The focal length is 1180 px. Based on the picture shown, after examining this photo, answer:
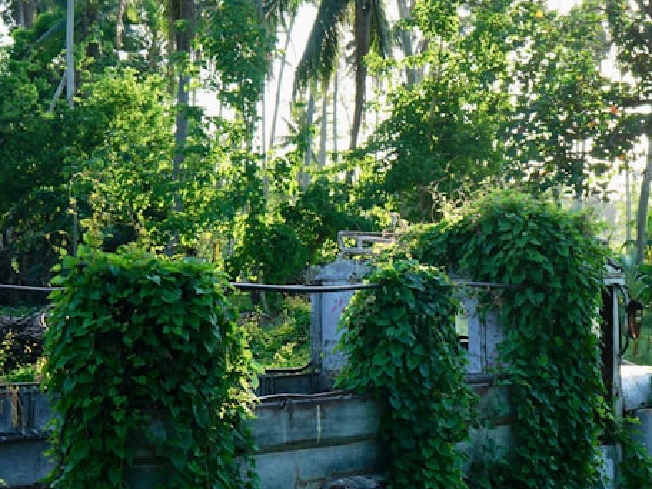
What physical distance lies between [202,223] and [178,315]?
14.3 metres

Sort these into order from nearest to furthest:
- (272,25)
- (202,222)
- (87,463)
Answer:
(87,463), (202,222), (272,25)

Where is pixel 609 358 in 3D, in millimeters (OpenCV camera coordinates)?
(2557, 1026, 10391)

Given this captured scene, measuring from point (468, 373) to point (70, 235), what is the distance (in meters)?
16.2

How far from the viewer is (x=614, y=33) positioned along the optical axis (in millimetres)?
25737

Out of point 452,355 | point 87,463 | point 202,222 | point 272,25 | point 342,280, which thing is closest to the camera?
point 87,463

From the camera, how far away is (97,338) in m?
7.00

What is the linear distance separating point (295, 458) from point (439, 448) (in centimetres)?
105

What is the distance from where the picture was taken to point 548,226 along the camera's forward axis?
9690 millimetres

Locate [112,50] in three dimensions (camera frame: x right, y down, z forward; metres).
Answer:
(-6.78, -6.21, 39.15)

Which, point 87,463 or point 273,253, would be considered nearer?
point 87,463

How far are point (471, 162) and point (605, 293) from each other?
13.9 metres

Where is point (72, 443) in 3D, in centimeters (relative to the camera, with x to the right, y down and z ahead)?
(-144, 115, 694)

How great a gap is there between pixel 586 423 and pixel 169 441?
4.07 meters

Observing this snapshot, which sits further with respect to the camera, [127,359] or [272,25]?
[272,25]

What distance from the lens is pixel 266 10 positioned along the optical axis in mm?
36241

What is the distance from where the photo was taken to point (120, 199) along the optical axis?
22.1m

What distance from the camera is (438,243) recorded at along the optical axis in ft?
33.3

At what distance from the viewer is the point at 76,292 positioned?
7.00 m

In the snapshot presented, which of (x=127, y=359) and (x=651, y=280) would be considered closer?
(x=127, y=359)

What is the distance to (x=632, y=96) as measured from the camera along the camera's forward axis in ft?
84.9

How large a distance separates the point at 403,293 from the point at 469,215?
1.87 meters

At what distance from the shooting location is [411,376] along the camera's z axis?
832 centimetres
